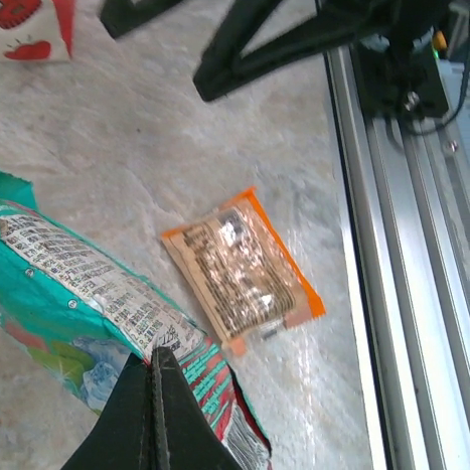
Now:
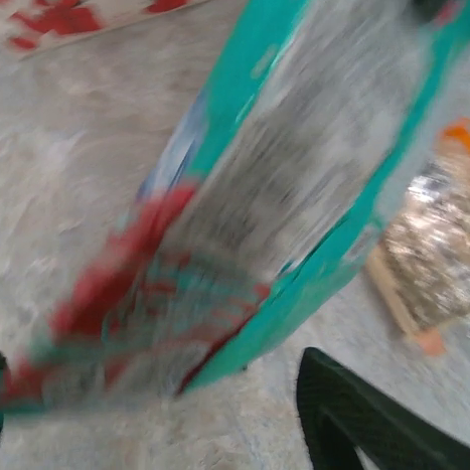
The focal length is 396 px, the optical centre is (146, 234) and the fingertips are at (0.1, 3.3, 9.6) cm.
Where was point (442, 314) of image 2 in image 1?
[244, 324]
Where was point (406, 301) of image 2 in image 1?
[221, 316]
